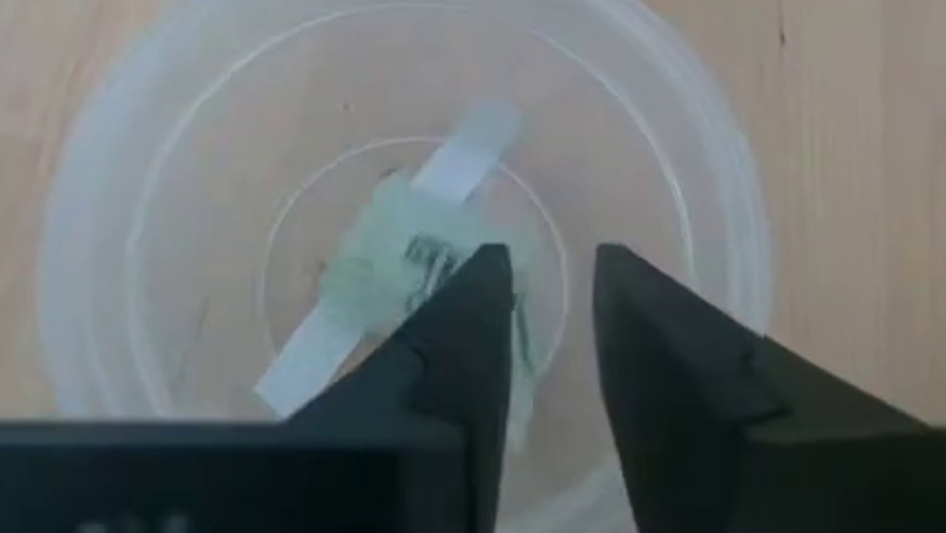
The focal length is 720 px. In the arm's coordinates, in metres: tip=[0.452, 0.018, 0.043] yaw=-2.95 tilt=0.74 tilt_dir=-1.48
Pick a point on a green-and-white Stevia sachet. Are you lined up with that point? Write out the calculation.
Green-and-white Stevia sachet: pixel (414, 236)
Spot straight below the gripper: (513, 343)
Error right in the image ≈ -0.021 m
Error up in the image ≈ 0.020 m
Image right, in the arm's axes = (cos(yaw), sin(yaw)) = (cos(-2.95), sin(-2.95)) = (-0.982, -0.190)
Image up, in the arm's axes = (-sin(yaw), cos(yaw)) = (0.190, -0.982)
Move = error right · image right + error up · image up = -0.021 · (-0.982, -0.190) + 0.020 · (0.190, -0.982) = (0.024, -0.016) m
Goal = tip + move = (0.452, 0.018) + (0.024, -0.016) = (0.476, 0.002) m
Distance to move = √(0.024² + (-0.016)²) = 0.029 m
Lined up (within 0.02 m)? 0.029 ≥ 0.02, so no
